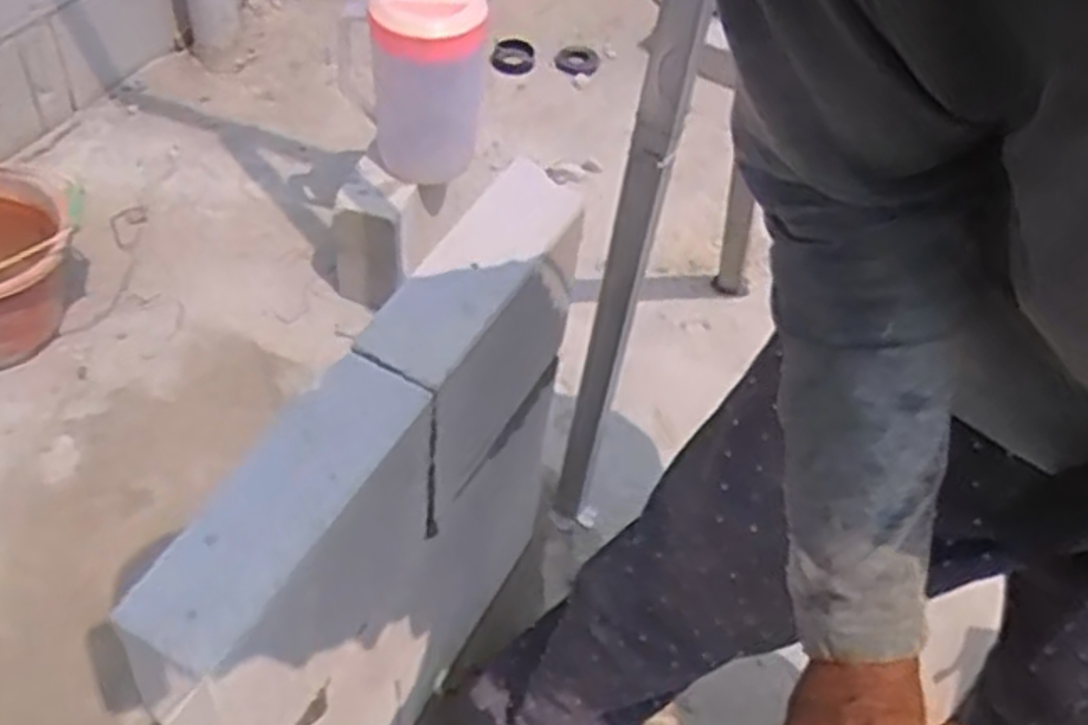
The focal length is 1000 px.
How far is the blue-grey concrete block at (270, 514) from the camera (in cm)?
69.8
